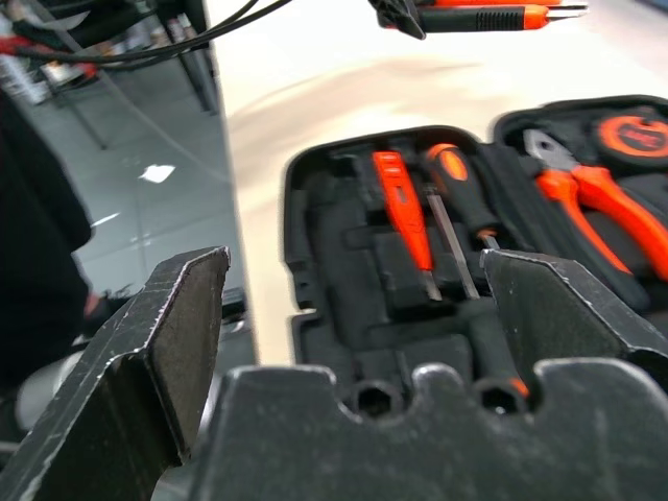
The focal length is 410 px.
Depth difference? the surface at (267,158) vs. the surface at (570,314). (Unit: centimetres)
Roughly 27.0cm
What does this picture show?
Past dark gripper jaws in the foreground, an open black case holding orange and black hand tools lies on a light-coloured table, with a grey floor off to the left.
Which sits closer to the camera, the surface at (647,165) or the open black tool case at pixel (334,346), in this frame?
The open black tool case at pixel (334,346)
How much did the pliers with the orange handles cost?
The photo doesn't show what the pliers cost, so I can't tell.
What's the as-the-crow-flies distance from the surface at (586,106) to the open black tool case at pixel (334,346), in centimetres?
Roughly 25.3cm
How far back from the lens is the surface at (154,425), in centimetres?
Roughly 6.4cm
